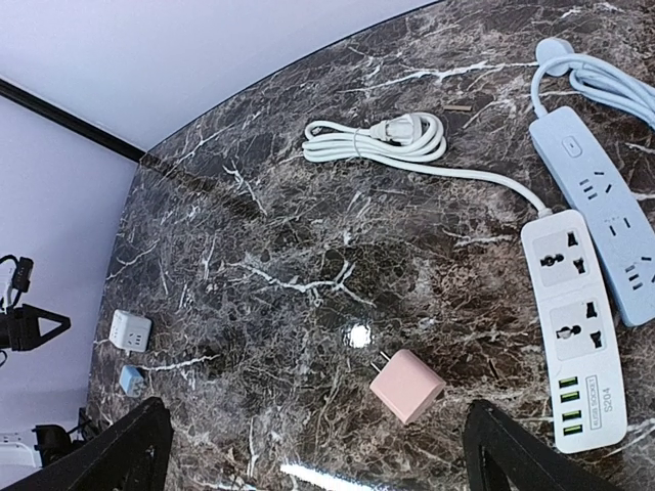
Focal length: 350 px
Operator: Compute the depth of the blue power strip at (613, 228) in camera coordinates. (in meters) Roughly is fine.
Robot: 0.18
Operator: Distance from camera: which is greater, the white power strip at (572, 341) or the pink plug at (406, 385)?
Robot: pink plug
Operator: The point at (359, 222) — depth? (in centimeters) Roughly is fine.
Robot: 35
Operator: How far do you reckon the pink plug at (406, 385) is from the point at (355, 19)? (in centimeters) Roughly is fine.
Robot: 49
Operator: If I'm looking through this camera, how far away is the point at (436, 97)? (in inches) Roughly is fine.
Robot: 13
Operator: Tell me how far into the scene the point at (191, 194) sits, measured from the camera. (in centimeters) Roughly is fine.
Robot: 59
